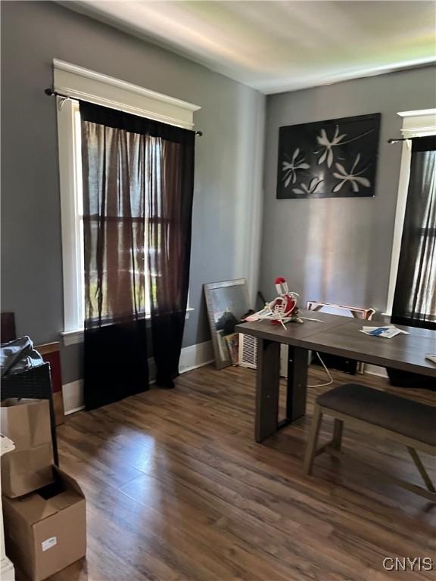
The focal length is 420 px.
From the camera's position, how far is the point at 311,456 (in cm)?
230

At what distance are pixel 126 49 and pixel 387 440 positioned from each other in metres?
3.22

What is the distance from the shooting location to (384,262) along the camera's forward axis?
12.5ft

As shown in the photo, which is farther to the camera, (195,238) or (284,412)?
(195,238)

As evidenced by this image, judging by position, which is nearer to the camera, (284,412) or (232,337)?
(284,412)

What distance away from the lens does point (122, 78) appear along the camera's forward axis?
302 cm

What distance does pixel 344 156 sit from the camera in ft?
12.8

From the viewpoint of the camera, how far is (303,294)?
4375 millimetres

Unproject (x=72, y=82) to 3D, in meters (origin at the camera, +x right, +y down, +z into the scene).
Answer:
(-0.93, -1.33, 2.71)

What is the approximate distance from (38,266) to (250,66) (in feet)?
8.03

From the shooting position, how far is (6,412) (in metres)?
1.66

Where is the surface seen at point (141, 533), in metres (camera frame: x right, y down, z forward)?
(-0.33, 1.06, 1.85)

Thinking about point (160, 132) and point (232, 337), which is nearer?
point (160, 132)

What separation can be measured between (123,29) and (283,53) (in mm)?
1217

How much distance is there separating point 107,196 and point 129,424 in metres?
1.57

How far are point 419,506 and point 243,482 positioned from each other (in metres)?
0.88

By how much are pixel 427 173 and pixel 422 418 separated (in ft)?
7.42

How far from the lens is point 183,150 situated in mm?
3441

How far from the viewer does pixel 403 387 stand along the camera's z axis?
3645 mm

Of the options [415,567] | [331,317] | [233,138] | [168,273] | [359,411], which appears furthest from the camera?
[233,138]

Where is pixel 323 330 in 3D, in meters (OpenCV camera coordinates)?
(0.63, 0.24, 2.53)

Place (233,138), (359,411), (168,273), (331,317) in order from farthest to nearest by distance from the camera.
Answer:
(233,138)
(168,273)
(331,317)
(359,411)

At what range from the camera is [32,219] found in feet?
8.60
